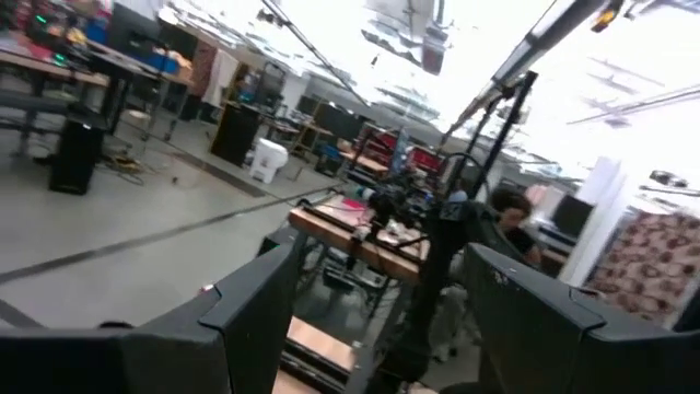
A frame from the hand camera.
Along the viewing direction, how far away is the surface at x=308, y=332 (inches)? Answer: 31.5
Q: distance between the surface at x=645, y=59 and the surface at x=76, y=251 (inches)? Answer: 195.0
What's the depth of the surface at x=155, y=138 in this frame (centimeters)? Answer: 502.6
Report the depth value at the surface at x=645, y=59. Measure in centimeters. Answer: 336.1
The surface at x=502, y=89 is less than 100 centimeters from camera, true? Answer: no
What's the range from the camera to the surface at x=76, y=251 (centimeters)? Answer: 214.8
